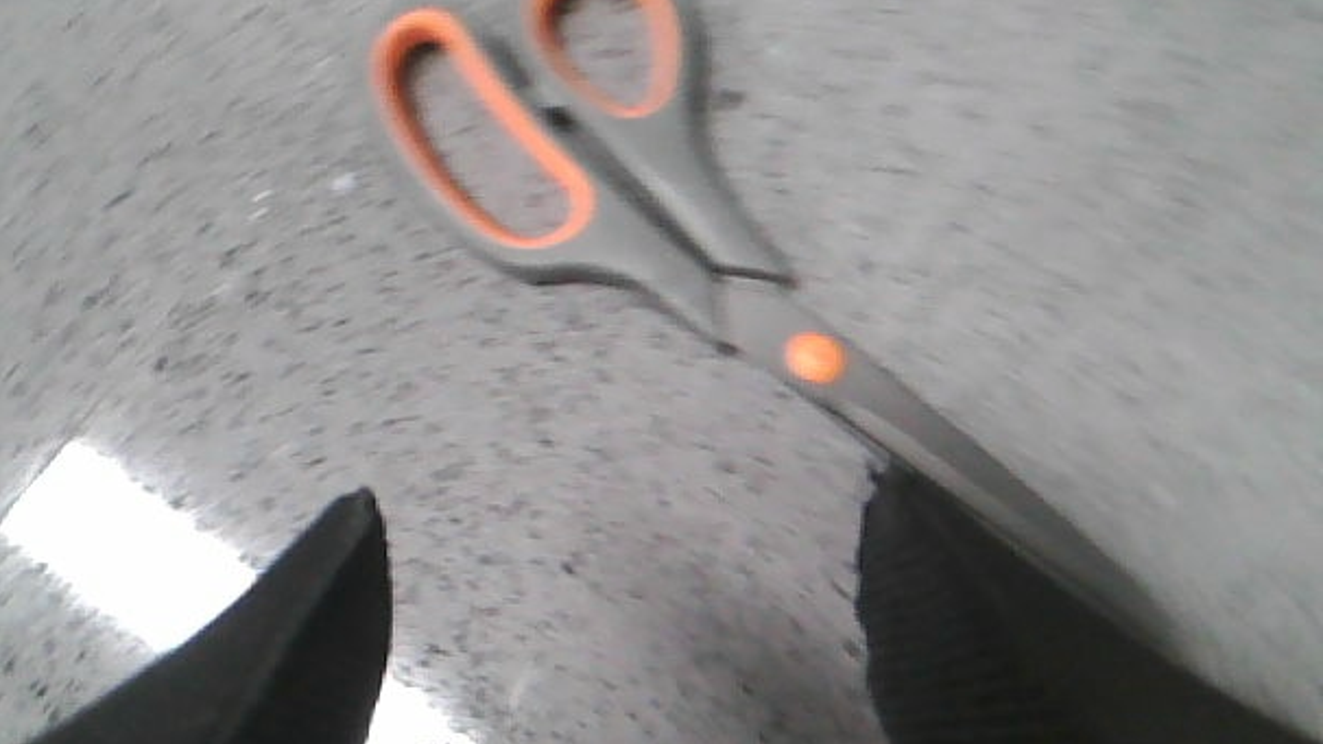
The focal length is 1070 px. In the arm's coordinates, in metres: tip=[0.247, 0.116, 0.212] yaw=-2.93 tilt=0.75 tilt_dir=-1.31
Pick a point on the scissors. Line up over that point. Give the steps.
Scissors: pixel (656, 223)
Going straight down, the gripper lands at: (666, 627)
Gap right in the picture ≈ 0.001 m
Gap up in the picture ≈ 0.081 m
Picture right, in the arm's axes = (cos(yaw), sin(yaw)) = (cos(-2.93), sin(-2.93)) = (-0.978, -0.210)
Picture up, in the arm's axes = (-sin(yaw), cos(yaw)) = (0.210, -0.978)
Move = gap right * picture right + gap up * picture up = 0.001 * (-0.978, -0.210) + 0.081 * (0.210, -0.978) = (0.016, -0.079) m
Target = tip + move = (0.247, 0.116) + (0.016, -0.079) = (0.263, 0.037) m
Length of the move = sqrt(0.016^2 + (-0.079)^2) = 0.081 m
Lined up already (within 0.02 m)? 0.081 >= 0.02, so no
